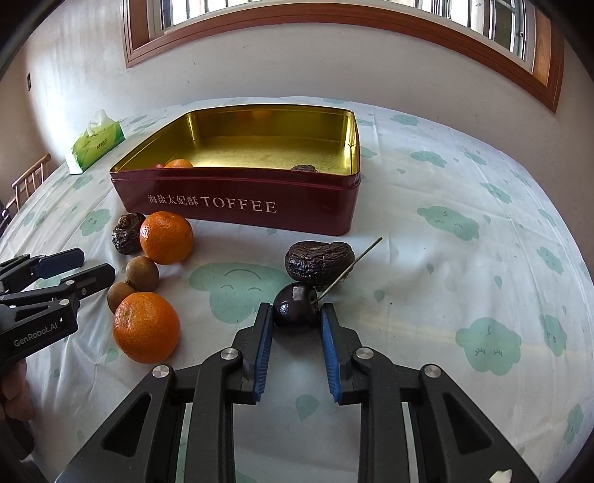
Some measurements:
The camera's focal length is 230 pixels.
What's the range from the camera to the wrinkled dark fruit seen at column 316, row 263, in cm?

11.9 centimeters

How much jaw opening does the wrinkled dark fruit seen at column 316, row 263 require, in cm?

3.5 centimeters

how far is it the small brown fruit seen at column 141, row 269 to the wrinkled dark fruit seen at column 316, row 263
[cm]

11.2 centimeters

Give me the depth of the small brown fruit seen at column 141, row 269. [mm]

124 millimeters

